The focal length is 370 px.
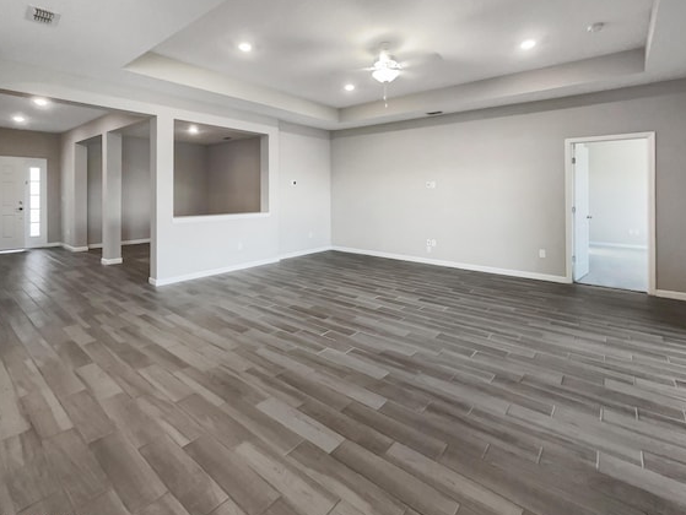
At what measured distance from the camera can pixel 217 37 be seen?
3918 millimetres

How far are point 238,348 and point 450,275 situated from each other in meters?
4.05

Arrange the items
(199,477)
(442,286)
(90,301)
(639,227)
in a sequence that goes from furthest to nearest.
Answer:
(639,227), (442,286), (90,301), (199,477)

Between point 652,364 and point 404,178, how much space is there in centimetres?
508

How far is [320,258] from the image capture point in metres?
7.59

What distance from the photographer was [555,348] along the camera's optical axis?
10.6ft

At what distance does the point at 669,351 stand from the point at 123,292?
232 inches

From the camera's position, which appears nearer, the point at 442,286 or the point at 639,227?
the point at 442,286

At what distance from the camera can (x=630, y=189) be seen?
907 centimetres

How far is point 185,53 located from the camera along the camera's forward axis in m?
4.35

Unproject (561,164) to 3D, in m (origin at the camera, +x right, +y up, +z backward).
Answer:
(3.20, 1.36, -5.62)

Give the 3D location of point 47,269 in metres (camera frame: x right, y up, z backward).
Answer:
(-5.19, -0.20, -6.27)

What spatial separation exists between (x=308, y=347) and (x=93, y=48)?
3.54 meters

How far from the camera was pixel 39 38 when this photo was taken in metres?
3.25

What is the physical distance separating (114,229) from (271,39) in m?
5.01

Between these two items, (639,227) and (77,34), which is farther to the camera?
(639,227)

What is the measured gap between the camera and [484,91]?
552cm

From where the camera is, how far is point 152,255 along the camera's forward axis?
17.6 feet

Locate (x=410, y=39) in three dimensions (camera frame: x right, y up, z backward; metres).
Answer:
(0.73, 2.38, -4.10)

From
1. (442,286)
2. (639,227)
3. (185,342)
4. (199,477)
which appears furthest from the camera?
(639,227)

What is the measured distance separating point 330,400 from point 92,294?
4.00 m

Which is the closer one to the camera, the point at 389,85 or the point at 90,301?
the point at 90,301

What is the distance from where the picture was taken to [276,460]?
5.83 ft
